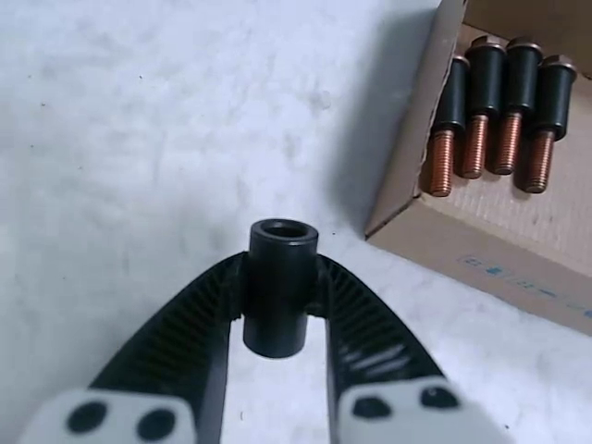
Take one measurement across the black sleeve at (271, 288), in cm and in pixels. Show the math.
True size ≈ 2.1 cm
Edges: (245, 287), (315, 290)
Apparent size = sqrt((315 - 245)^2 + (290 - 287)^2) = 70 px
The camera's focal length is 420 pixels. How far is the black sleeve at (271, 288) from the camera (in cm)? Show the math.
Distance from the camera = focal length * true size / apparent size = 420 * 2.1 / 70 = 12.6 cm
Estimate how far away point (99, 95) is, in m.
0.199
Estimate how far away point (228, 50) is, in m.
0.221
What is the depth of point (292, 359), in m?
0.165
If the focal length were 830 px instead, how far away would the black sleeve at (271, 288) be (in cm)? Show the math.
Distance from the camera = focal length * true size / apparent size = 830 * 2.1 / 70 = 24.9 cm
